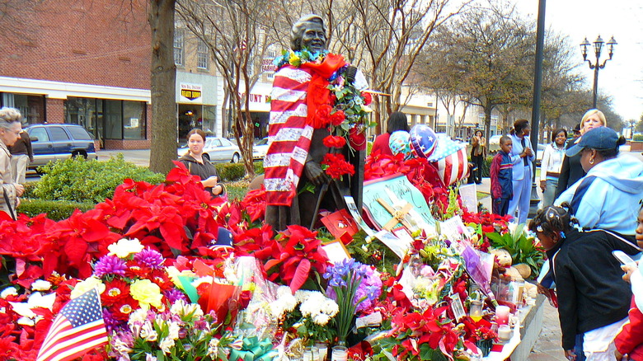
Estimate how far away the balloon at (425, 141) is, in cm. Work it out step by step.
Endpoints: (424, 124), (424, 158)
Physical span ≈ 35.4 cm
Span in pixels = 158 - 124 = 34 px
Focal length ≈ 540 px
Distance = focal length * physical span / span in pixels = 540 * 35.4 / 34 = 562.2 cm
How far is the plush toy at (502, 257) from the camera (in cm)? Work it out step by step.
Endpoints: (490, 250), (511, 265)
Physical span ≈ 23.5 cm
Span in pixels = sqrt((511 - 490)^2 + (265 - 250)^2) = 26 px
Distance = focal length * physical span / span in pixels = 540 * 23.5 / 26 = 488.1 cm
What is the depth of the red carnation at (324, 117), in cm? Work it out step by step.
Endpoints: (326, 104), (321, 127)
Physical span ≈ 17.6 cm
Span in pixels = sqrt((326 - 321)^2 + (127 - 104)^2) = 24 px
Distance = focal length * physical span / span in pixels = 540 * 17.6 / 24 = 396.0 cm
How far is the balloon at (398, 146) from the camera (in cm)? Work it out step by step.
Endpoints: (405, 131), (405, 159)
Physical span ≈ 30.9 cm
Span in pixels = 159 - 131 = 28 px
Distance = focal length * physical span / span in pixels = 540 * 30.9 / 28 = 595.9 cm
